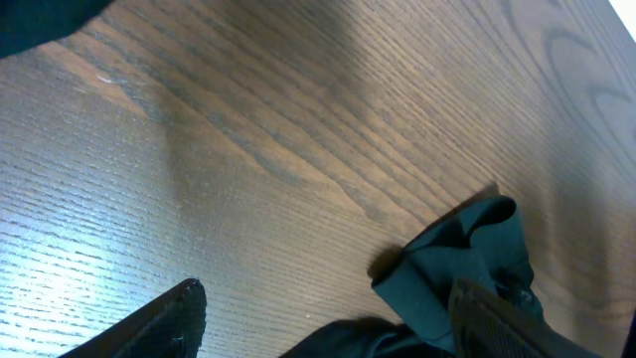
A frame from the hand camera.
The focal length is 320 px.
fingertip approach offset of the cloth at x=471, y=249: 0.160 m
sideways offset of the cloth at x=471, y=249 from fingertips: right: 0.135 m
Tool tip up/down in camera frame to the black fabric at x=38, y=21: up
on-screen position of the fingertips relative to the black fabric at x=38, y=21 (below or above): below
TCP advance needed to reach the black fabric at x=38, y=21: 0.088 m
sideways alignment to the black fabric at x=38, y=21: left: 0.125 m
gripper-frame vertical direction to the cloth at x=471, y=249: down
